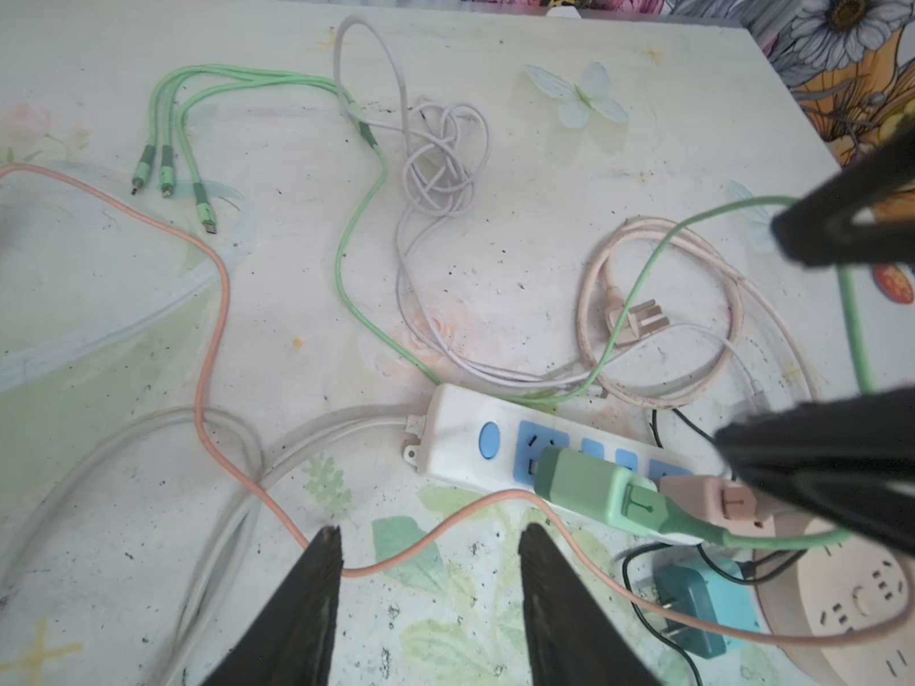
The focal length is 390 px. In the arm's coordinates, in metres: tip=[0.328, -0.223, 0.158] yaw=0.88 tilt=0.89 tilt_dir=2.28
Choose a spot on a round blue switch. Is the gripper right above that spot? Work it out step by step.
Round blue switch: pixel (490, 432)
Going straight down, the gripper lands at: (376, 528)
Error right in the image ~ 0.063 m
Error up in the image ~ 0.048 m
Image right, in the arm's axes = (cos(yaw), sin(yaw)) = (cos(0.88), sin(0.88)) = (0.637, 0.771)
Image up, in the arm's axes = (-sin(yaw), cos(yaw)) = (-0.771, 0.637)
Move = error right * image right + error up * image up = 0.063 * (0.637, 0.771) + 0.048 * (-0.771, 0.637) = (0.003, 0.079) m
Target = tip + move = (0.328, -0.223) + (0.003, 0.079) = (0.331, -0.144) m
Distance to move = sqrt(0.003**2 + 0.079**2) = 0.079 m
Lined up (within 0.02 m)? 0.079 >= 0.02, so no
